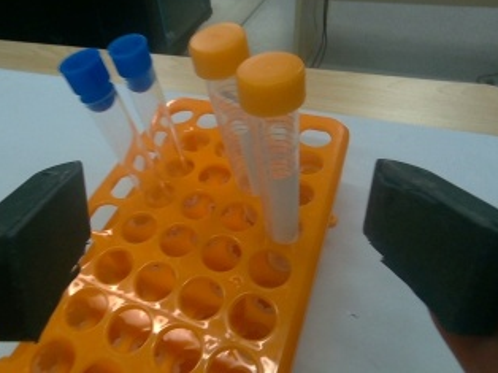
> Should the camera pan left to bring the blue cap at column 129, row 51 to the centre of the shot?
a. yes b. no
a
> To set a sponge in the same half of the image as the blue cap at column 129, row 51, should the robot put it in the left or right half?
a. right b. left
b
